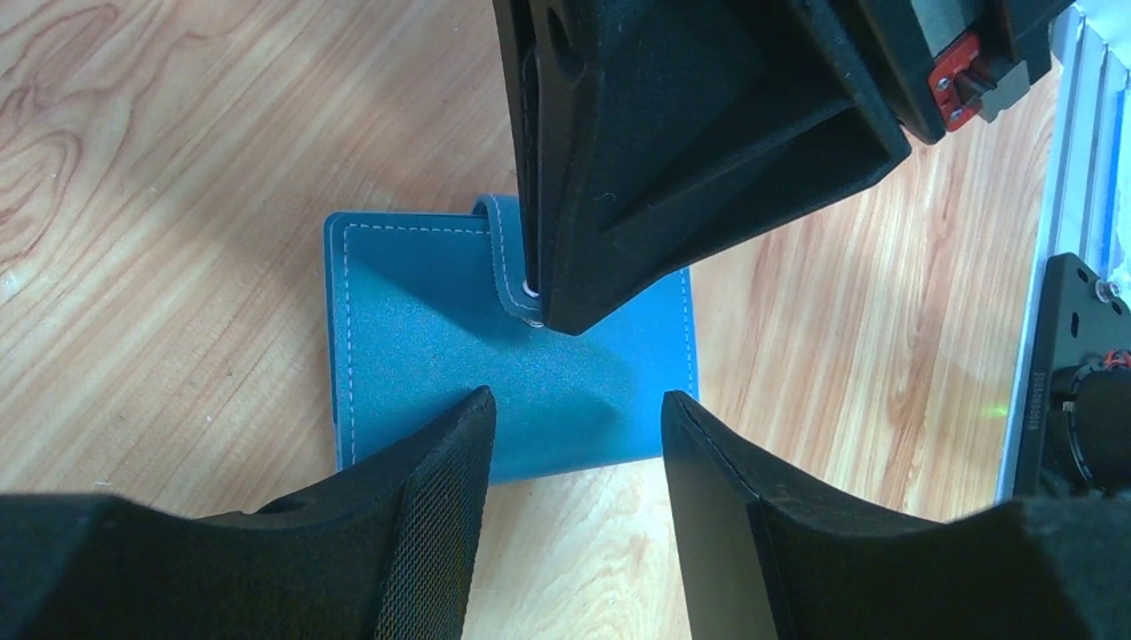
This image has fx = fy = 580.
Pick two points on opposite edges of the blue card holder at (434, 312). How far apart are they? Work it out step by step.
Actual span: about 10.4 cm
Edge pixels: (330, 347), (693, 328)
Span in the image = sqrt((693 - 330)^2 + (347 - 328)^2) = 363 px
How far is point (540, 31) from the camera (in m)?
0.077
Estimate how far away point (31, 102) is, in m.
0.138
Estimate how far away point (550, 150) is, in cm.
9.4
